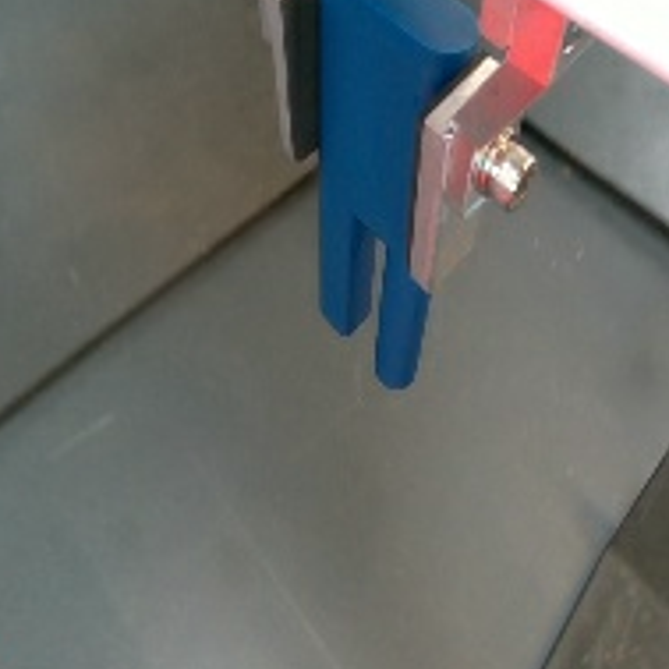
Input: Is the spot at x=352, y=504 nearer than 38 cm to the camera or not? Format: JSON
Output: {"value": true}
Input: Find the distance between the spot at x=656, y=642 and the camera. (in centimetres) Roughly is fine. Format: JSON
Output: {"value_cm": 21}
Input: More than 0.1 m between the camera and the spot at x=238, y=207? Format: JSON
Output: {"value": true}
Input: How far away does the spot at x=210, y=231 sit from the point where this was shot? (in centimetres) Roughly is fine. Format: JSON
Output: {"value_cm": 29}
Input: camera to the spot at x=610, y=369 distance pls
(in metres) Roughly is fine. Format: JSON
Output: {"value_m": 0.27}
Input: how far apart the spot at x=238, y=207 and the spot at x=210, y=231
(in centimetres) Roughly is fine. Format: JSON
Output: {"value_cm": 2}
